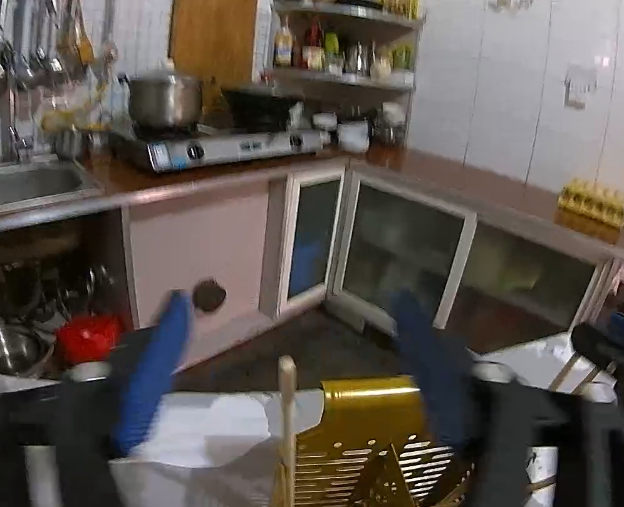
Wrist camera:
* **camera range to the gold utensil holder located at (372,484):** 25.0 cm.
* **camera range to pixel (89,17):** 100.2 cm.
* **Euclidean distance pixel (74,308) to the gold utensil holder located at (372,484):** 132.8 cm.
